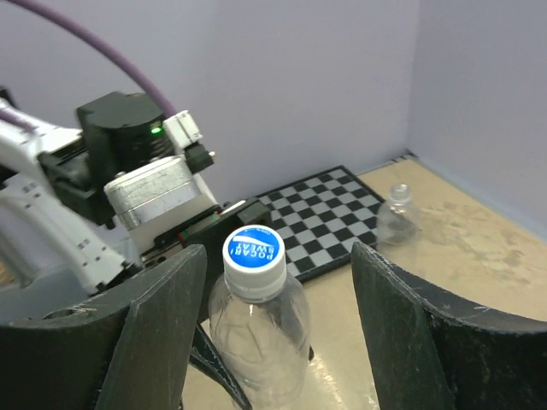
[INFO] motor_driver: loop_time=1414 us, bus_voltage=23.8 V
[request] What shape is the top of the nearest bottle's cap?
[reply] The top of the cap is round.
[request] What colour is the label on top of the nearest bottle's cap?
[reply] The label on top of the cap is blue with white lettering.
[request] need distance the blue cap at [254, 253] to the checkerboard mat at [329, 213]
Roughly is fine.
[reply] 63 cm
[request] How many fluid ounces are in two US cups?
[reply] 16 fluid ounces
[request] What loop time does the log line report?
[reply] 1414 us
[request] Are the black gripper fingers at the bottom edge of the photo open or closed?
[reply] They are open.
